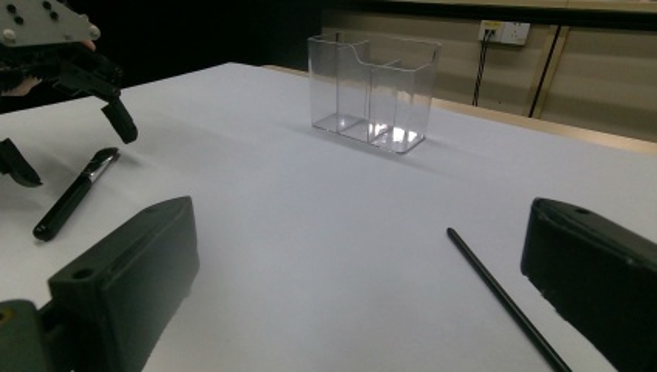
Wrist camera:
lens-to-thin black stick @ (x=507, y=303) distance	18.7 cm
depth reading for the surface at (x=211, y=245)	23.3 cm
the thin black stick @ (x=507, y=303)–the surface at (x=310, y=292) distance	11.1 cm
